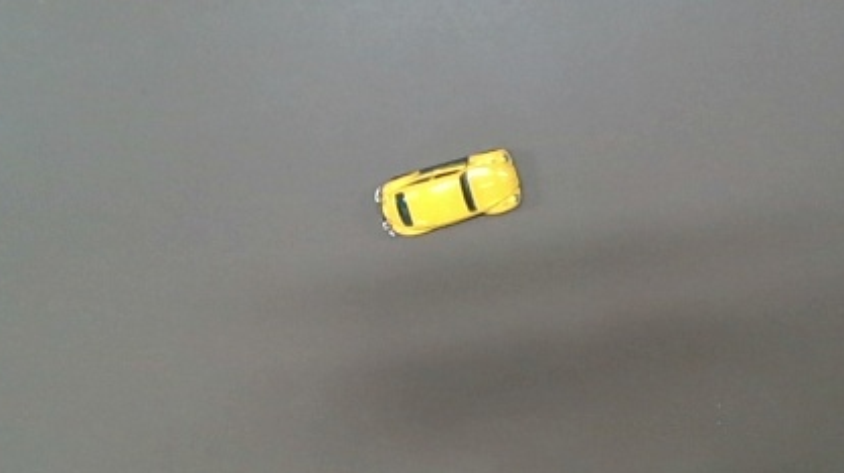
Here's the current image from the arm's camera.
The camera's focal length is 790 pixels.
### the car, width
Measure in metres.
0.044

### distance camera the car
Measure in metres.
0.580

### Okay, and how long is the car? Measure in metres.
0.107

